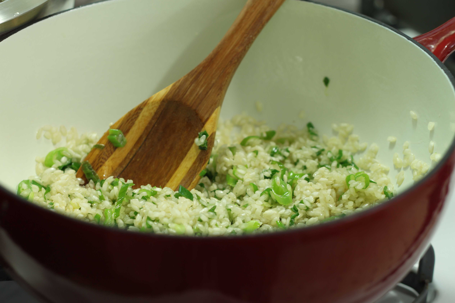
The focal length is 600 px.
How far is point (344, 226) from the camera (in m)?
0.244
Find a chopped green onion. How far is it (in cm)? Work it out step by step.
Position in the image: (120, 200)
Opposite edges: (114, 217), (125, 184)
Apparent size = √((125 − 114)² + (217 − 184)²) = 35 px
Physical size ≈ 2.1 cm
Depth = focal length × physical size / apparent size = 600 × 2.1 / 35 = 36.0 cm
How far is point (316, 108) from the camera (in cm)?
42.6
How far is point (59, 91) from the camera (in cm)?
39.0
